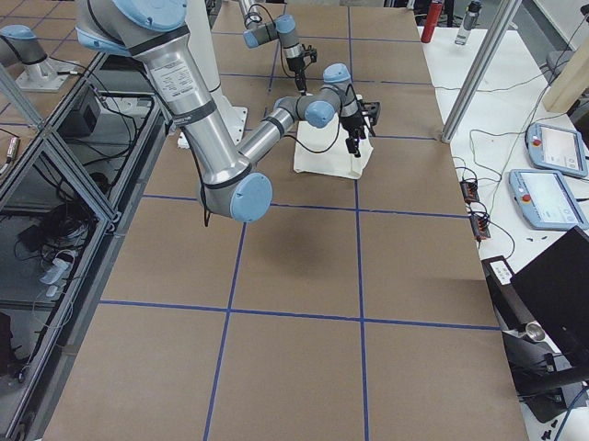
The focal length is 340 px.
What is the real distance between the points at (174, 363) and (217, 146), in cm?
62.2
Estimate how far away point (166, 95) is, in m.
0.646
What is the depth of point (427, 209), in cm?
124.4
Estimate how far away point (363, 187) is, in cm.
130.2
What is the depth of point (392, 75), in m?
1.720
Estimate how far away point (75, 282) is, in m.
1.845
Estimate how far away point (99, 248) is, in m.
2.019
